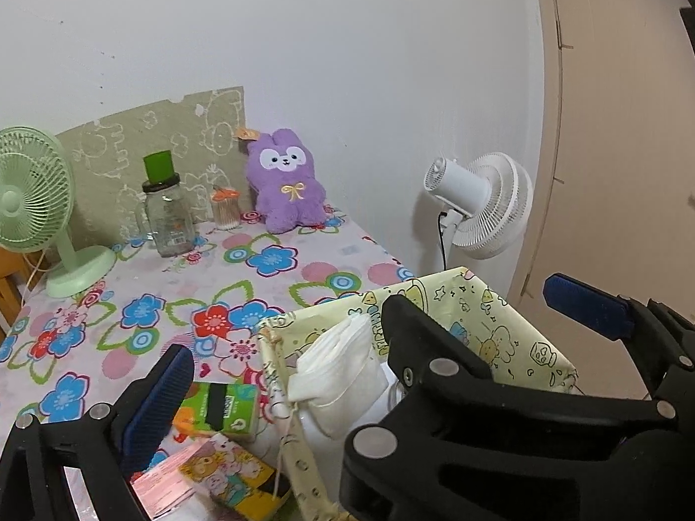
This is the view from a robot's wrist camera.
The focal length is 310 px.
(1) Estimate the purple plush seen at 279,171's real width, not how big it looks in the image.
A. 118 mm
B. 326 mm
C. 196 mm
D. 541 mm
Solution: A
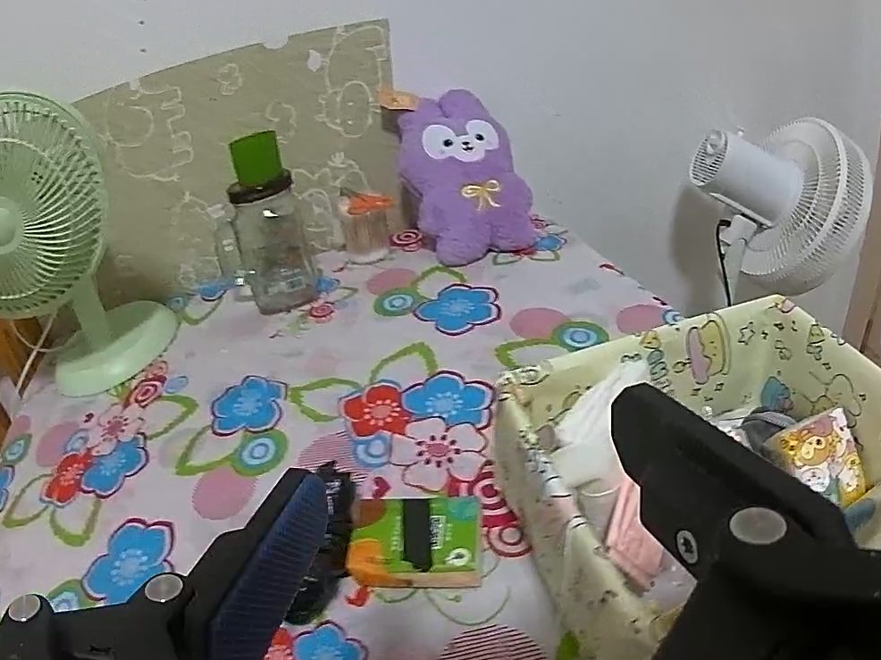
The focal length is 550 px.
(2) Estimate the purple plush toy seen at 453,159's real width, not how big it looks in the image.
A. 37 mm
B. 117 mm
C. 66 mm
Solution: B
